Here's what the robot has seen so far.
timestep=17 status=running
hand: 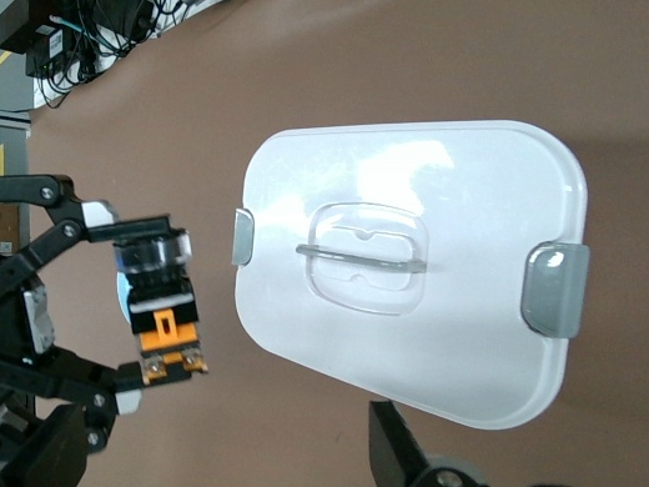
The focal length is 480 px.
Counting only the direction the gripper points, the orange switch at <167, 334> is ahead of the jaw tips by 3.5 cm.
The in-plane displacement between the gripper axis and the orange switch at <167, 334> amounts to 2.6 cm left and 1.6 cm up.
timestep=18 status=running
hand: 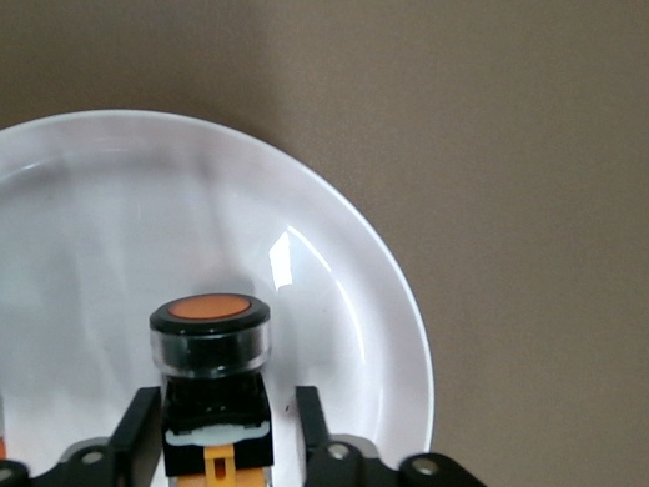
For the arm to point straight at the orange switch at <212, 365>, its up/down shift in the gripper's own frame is 3.1 cm up.
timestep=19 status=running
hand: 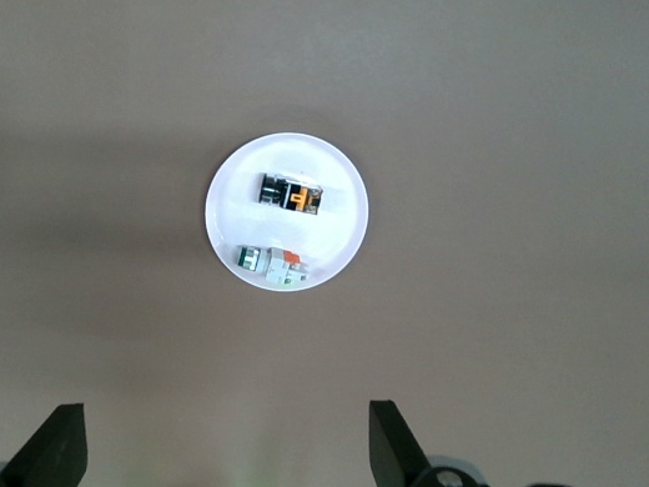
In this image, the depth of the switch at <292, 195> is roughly 53.4 cm.
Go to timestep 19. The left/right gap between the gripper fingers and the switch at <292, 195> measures 5.2 cm right.
